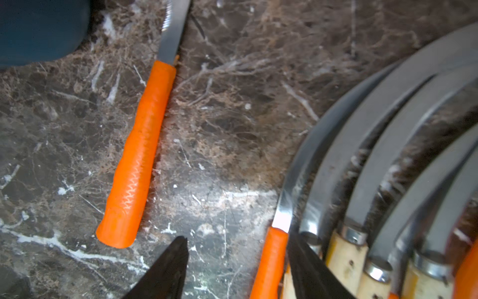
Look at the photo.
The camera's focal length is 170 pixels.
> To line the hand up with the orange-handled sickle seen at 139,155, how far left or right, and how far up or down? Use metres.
Left by 0.075 metres; up by 0.028 metres.
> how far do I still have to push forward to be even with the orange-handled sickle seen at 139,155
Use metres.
Approx. 0.046 metres.
